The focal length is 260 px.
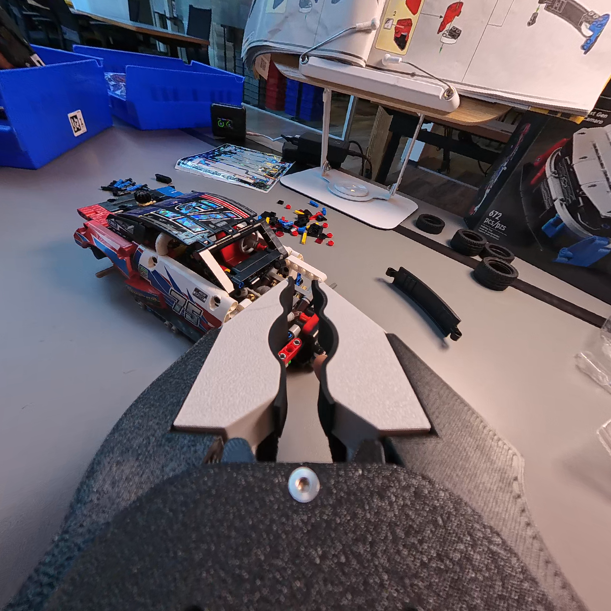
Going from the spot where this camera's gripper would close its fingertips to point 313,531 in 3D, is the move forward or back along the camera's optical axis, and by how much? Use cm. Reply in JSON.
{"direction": "back", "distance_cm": 10.9}

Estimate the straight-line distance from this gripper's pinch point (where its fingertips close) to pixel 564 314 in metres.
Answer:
0.348

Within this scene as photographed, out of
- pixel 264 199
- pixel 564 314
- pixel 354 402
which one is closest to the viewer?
pixel 354 402

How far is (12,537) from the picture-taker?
114 millimetres

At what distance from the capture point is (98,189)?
0.340 m

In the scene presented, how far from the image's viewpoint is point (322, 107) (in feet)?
14.637

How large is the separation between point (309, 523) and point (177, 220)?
20.0 centimetres

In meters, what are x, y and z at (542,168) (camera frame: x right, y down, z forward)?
(0.316, -0.182, 0.341)

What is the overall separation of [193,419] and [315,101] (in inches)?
211.26

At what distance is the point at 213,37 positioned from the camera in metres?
4.369

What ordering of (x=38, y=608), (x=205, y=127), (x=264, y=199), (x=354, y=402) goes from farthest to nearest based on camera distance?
(x=205, y=127), (x=264, y=199), (x=354, y=402), (x=38, y=608)

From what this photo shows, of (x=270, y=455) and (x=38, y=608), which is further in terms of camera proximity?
(x=270, y=455)

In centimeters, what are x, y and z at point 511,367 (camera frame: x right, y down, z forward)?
(18.9, 5.6, 23.5)

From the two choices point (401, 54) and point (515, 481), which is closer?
point (515, 481)

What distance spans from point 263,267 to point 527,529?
18.3 centimetres

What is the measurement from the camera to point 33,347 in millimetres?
177

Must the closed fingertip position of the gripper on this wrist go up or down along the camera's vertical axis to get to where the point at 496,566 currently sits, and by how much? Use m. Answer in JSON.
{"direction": "down", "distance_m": 0.055}

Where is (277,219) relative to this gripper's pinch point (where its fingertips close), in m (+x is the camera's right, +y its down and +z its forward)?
(-0.038, -0.103, 0.199)

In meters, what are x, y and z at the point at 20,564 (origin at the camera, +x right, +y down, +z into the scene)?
(-0.122, 0.111, 0.110)

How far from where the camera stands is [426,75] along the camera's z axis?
306 mm

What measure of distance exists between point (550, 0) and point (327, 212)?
305 mm

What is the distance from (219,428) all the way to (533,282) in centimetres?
44.6

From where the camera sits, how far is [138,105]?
502 millimetres

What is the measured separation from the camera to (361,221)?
401 mm

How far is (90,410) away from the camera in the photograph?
15.6 centimetres

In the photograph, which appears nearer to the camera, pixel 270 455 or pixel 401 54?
pixel 270 455

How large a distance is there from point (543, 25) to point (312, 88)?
16.176 ft
